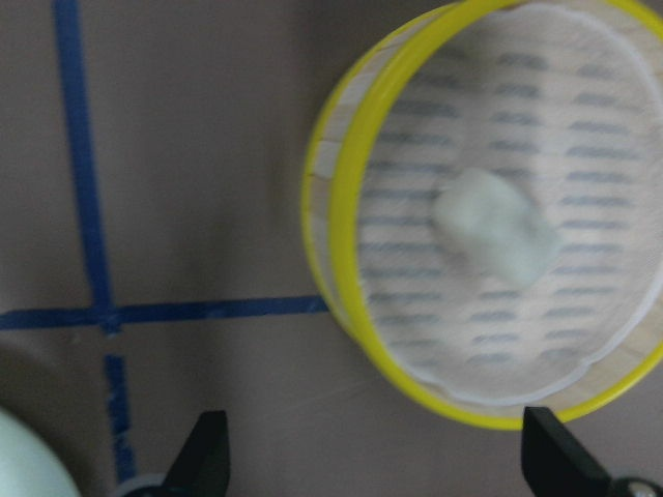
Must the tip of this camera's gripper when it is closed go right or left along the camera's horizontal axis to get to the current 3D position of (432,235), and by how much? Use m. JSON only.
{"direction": "right", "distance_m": 0.038}

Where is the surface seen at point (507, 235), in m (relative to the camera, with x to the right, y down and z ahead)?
(0.094, -0.008, 0.261)

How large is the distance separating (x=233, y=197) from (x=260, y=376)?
0.102 m

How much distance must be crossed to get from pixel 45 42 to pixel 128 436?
194 mm

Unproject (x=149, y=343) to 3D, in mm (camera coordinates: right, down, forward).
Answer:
(-94, 48, 246)

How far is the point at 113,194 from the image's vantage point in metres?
0.223

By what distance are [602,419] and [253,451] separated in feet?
0.857

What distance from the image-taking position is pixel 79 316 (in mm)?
233

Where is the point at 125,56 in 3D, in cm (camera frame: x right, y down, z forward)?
(-9.1, -8.5, 21.0)

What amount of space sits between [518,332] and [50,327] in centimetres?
24.8

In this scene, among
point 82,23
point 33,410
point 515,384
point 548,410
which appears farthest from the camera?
point 515,384

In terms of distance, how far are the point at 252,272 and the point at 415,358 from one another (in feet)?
0.325

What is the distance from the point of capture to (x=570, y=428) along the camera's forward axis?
35.3 centimetres

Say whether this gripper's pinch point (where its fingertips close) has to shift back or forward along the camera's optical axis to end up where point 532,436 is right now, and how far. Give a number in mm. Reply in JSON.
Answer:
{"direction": "back", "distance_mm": 23}

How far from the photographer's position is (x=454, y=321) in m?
0.264

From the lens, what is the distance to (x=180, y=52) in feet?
0.710

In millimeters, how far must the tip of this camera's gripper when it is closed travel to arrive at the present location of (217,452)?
53

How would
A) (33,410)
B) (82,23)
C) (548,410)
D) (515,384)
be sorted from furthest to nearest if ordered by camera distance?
1. (515,384)
2. (33,410)
3. (82,23)
4. (548,410)

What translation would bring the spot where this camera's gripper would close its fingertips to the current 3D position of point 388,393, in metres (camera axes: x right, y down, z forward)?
(0.021, 0.031, 0.137)

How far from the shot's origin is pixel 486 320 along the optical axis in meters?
0.270

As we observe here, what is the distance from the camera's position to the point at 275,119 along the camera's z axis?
0.236m

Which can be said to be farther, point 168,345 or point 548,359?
point 548,359

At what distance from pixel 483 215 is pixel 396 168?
0.058m

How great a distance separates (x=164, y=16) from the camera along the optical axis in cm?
21.1

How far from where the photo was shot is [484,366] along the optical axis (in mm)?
276

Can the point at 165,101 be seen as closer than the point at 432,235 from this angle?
Yes

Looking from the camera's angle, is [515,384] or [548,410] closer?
[548,410]
